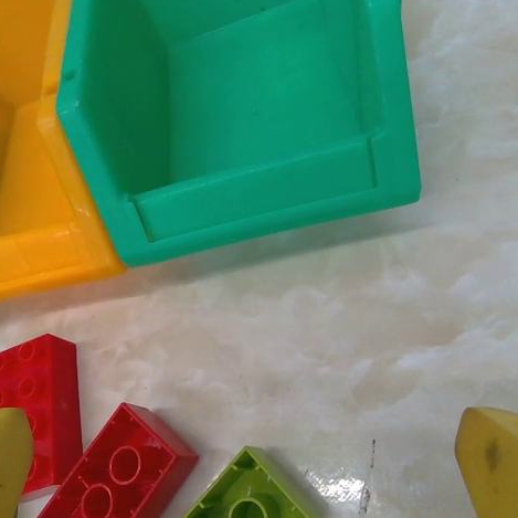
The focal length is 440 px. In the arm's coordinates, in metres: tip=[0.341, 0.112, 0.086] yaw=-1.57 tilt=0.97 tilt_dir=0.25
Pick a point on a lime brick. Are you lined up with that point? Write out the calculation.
Lime brick: at (246, 500)
Where the gripper would land if lowered straight down: (314, 454)
Offset right in the image ≈ -0.018 m
Offset up in the image ≈ -0.015 m
Image right, in the arm's axes = (cos(yaw), sin(yaw)) = (cos(-1.57), sin(-1.57)) = (0.001, -1.000)
Image up, in the arm's axes = (-sin(yaw), cos(yaw)) = (1.000, 0.001)
Move = offset right × image right + offset up × image up = -0.018 × (0.001, -1.000) + (-0.015) × (1.000, 0.001) = (-0.015, 0.018) m
Target = tip + move = (0.341, 0.112) + (-0.015, 0.018) = (0.326, 0.130) m
Length of the move = √((-0.015)² + 0.018²) = 0.023 m
Lined up (within 0.02 m)? 0.023 ≥ 0.02, so no
